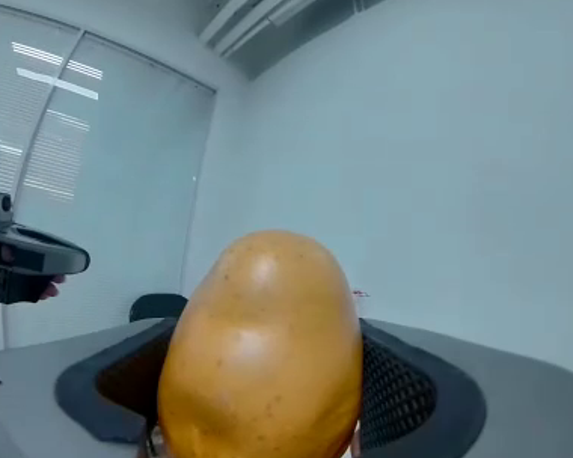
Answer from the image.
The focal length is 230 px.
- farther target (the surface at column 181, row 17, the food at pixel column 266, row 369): The surface at column 181, row 17
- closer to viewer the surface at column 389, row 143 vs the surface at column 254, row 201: The surface at column 389, row 143
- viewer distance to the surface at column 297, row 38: 1.56 m
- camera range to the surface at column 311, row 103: 1.34 m
